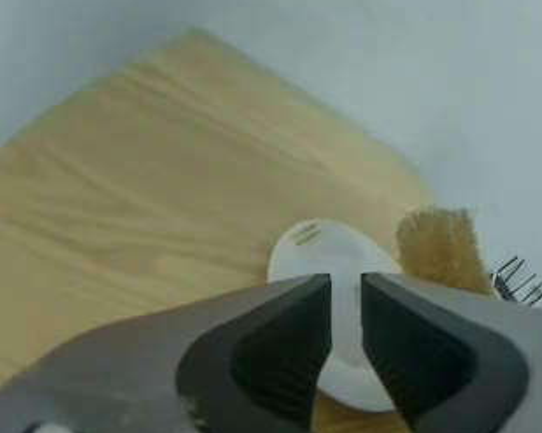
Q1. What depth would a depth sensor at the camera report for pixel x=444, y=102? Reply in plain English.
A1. The distance from the camera to pixel x=444, y=102 is 462 mm.

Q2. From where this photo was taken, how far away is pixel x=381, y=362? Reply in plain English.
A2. The camera depth at pixel x=381, y=362 is 97 mm.

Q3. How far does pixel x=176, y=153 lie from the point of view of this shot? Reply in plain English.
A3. Measured from the camera, pixel x=176, y=153 is 211 mm away.

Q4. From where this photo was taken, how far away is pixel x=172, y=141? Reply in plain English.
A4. Measured from the camera, pixel x=172, y=141 is 216 mm away.

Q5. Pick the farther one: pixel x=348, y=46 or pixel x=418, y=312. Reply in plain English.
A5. Looking at pixel x=348, y=46 and pixel x=418, y=312, the one further back is pixel x=348, y=46.

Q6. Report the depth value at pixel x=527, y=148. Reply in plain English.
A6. The depth of pixel x=527, y=148 is 538 mm.

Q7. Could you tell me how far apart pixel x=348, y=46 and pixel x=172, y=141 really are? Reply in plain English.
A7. distance from pixel x=348, y=46 to pixel x=172, y=141 is roughly 376 mm

